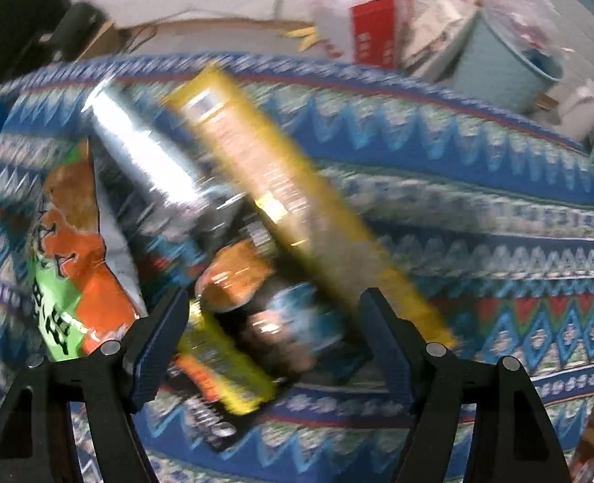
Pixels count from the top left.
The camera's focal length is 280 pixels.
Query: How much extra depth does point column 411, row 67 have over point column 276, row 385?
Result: 41.6 centimeters
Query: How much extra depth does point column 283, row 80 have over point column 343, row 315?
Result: 2.3 centimeters
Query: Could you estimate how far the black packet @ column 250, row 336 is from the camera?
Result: 12.7 centimeters
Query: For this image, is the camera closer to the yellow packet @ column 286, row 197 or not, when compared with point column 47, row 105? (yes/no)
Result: yes
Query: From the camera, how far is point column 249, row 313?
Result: 12.8 centimeters
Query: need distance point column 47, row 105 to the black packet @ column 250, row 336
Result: 26.4 centimeters
